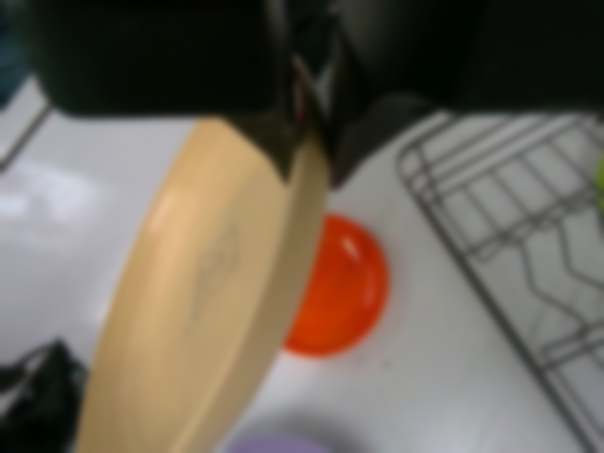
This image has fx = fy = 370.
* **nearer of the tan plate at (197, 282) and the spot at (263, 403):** the tan plate at (197, 282)
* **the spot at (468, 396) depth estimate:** 324 mm
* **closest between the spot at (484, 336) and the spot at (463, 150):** the spot at (484, 336)
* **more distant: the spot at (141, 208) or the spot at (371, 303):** the spot at (141, 208)
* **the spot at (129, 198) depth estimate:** 534 mm
